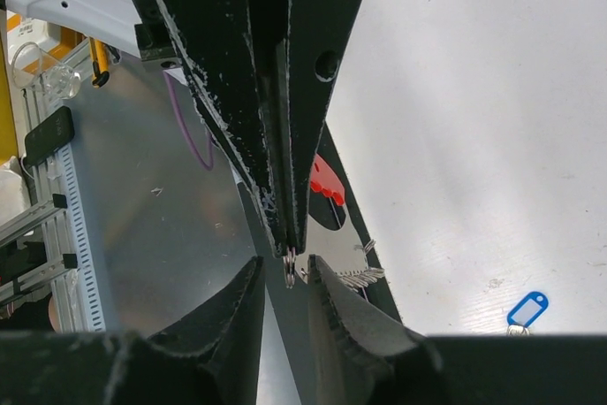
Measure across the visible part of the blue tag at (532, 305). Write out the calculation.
Real size ≈ 4.4 cm
Opposite edges: (514, 324), (544, 294)
Apparent size = √((544 − 514)² + (324 − 294)²) = 42 px
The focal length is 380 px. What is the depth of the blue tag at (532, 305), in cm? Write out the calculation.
Distance = focal length × real size ÷ apparent size = 380 × 4.4 ÷ 42 = 39.8 cm
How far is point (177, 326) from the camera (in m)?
0.081
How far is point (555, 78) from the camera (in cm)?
42.4
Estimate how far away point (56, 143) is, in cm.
76.2
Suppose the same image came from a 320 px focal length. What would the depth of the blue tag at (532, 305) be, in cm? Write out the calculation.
Distance = focal length × real size ÷ apparent size = 320 × 4.4 ÷ 42 = 33.5 cm
